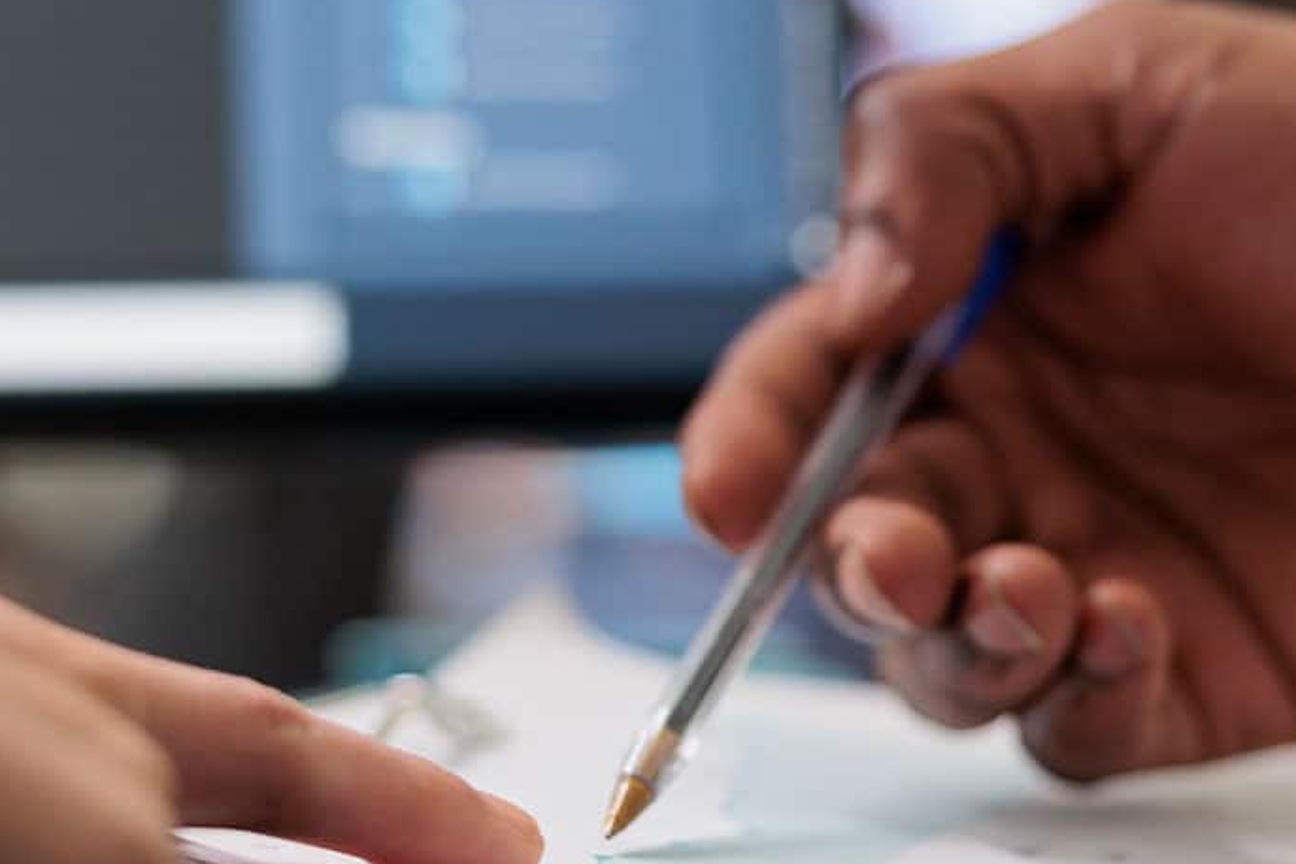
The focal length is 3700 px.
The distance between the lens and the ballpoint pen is 69.4 centimetres.
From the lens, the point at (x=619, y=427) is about 87.5 centimetres away.
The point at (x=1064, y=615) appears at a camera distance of 68.4 centimetres.
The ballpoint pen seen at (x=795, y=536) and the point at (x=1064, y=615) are 5.3 centimetres apart.
